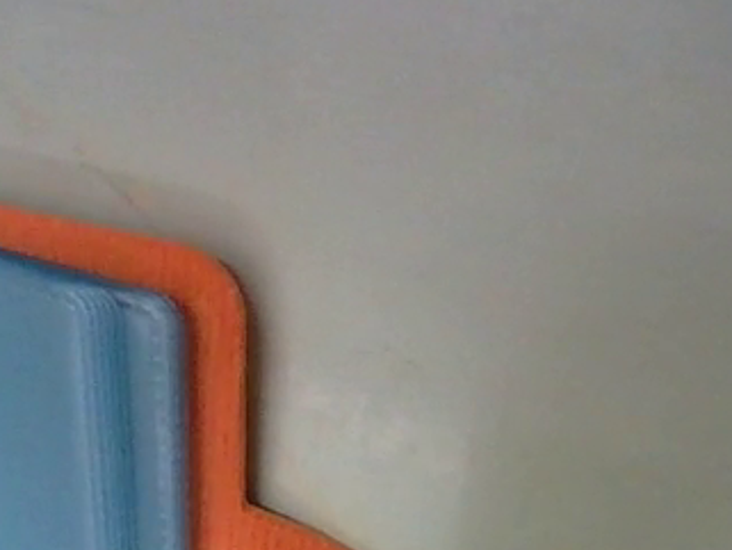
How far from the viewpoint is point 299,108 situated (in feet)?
0.291

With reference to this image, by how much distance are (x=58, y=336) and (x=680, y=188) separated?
6.4 cm

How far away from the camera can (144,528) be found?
10.1cm

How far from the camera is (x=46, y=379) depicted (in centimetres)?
9.8

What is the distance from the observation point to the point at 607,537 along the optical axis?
0.275 feet

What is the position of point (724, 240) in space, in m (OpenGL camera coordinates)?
(0.029, 0.003, -0.073)

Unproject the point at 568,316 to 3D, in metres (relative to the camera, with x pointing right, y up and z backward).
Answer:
(0.018, -0.004, -0.081)

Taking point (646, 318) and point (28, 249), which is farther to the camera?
point (28, 249)

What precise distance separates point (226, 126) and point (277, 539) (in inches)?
1.79

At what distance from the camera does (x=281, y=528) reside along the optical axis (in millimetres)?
99

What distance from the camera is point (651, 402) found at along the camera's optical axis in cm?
7.9

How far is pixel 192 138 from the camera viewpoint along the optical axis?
0.095 meters

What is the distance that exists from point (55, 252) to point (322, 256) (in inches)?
1.28

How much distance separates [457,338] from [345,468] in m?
0.021

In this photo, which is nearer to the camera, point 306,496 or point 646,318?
point 646,318

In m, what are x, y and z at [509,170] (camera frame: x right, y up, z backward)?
(0.013, 0.009, -0.080)

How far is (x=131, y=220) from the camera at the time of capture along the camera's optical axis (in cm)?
10.2

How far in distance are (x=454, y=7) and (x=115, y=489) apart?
6.2cm

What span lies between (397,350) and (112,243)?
34mm

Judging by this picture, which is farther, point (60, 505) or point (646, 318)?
point (60, 505)

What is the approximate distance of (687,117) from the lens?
0.237 ft
